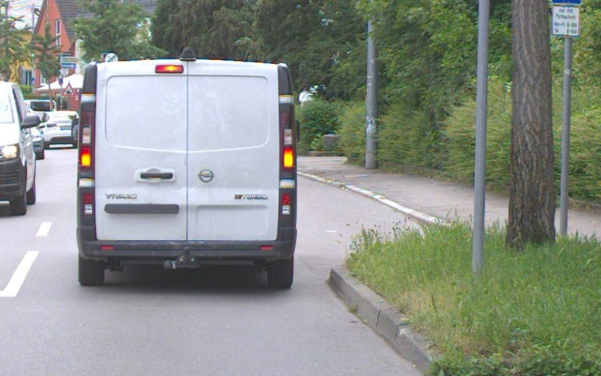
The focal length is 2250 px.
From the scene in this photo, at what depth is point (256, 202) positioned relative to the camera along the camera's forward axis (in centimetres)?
1828

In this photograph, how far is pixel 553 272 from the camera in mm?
16121

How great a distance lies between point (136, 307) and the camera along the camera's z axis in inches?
703

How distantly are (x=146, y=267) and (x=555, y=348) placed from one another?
19.3 feet

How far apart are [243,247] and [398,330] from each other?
2.83m

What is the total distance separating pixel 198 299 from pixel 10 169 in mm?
13433

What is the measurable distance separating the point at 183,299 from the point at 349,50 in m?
54.9

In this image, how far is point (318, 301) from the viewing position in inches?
742

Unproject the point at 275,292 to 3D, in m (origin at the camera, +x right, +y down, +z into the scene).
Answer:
(-0.22, 0.90, 19.61)

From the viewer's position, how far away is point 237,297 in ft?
62.0

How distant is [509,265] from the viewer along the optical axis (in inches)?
667

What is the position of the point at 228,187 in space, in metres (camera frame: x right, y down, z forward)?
(-0.58, 0.00, 18.22)

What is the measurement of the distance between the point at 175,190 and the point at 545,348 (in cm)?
573

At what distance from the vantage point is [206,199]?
18.2 metres

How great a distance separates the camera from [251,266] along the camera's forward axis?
18.3m

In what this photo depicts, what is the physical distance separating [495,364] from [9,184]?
1952cm

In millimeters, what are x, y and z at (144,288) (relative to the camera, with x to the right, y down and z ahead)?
(-1345, 866, 19516)

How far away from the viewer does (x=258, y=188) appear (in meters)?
18.3
